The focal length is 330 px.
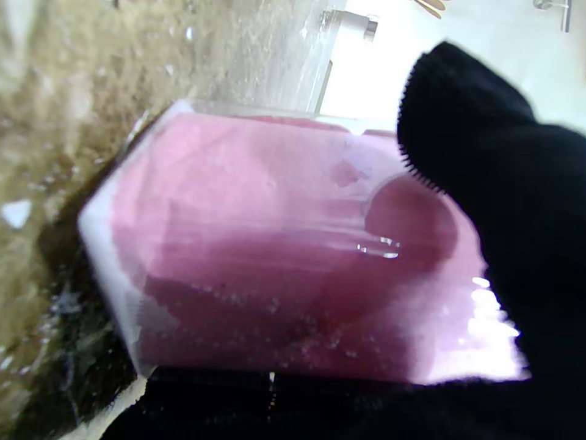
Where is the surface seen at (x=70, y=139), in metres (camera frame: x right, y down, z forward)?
(-0.046, -0.017, 0.072)

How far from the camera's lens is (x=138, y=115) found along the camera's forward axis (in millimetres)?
91

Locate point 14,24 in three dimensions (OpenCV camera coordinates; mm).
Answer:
(-44, -31, 54)

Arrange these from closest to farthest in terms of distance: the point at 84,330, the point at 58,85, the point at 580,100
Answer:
the point at 58,85
the point at 84,330
the point at 580,100

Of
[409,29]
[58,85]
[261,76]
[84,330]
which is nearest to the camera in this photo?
[58,85]

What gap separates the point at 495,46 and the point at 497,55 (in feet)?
0.06

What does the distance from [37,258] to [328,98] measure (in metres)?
0.57

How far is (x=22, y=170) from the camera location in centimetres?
6.3

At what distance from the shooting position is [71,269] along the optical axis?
81mm

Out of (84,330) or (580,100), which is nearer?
(84,330)

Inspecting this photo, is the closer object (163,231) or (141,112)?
(163,231)

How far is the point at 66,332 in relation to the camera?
8.5 centimetres

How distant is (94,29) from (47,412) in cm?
9.0

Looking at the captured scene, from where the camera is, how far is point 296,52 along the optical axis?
0.26 metres

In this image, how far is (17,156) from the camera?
0.201ft

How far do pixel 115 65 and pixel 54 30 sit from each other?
17 mm

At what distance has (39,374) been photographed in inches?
3.12

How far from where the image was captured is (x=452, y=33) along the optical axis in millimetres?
549

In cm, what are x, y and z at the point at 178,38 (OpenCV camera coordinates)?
(-3.4, -5.4, 10.0)

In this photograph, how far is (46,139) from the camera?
0.07 m

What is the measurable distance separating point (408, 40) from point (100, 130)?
2.035ft

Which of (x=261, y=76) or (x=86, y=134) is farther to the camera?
(x=261, y=76)

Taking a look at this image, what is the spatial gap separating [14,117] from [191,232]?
0.04 meters
